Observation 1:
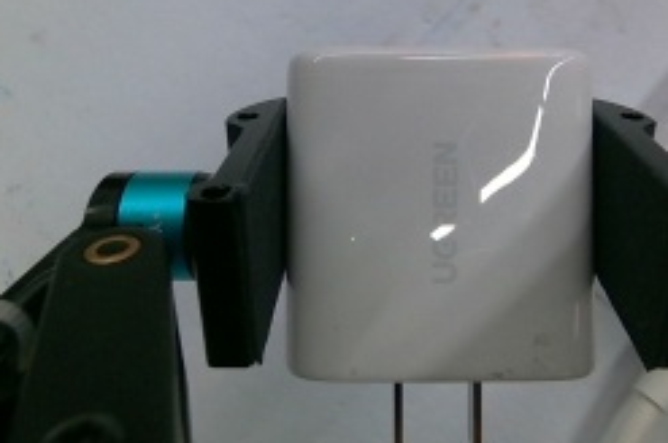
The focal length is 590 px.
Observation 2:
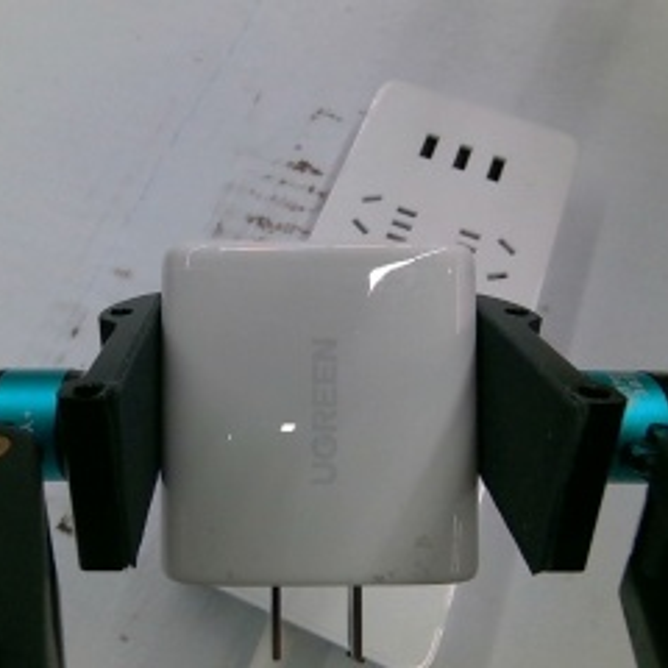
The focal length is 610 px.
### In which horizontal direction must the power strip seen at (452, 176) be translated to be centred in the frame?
left

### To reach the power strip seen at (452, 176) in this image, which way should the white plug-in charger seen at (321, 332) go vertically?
up

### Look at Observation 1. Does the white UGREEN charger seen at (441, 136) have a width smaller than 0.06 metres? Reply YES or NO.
YES

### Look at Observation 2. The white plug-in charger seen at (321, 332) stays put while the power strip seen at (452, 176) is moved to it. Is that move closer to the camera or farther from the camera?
closer

